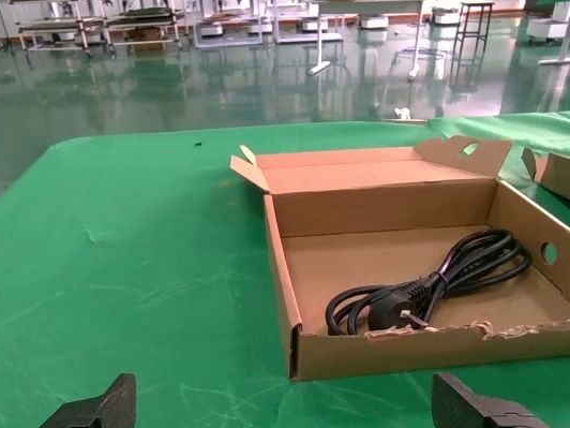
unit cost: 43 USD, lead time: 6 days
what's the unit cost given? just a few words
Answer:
43 USD
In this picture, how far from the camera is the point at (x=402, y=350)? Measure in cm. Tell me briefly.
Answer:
29.4 centimeters, roughly.
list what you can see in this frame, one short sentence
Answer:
An open cardboard box with a coiled black power cable in it, a green-covered table, dark gripper tips at the bottom edge, and a stool and other furniture in the background.
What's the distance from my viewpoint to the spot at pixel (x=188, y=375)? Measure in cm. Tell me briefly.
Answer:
Its depth is about 30.7 centimeters.
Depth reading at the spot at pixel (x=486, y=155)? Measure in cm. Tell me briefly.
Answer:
It's 48.9 centimeters away.
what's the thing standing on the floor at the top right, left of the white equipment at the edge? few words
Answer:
a dark stool
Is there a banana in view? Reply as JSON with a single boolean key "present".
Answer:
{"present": false}
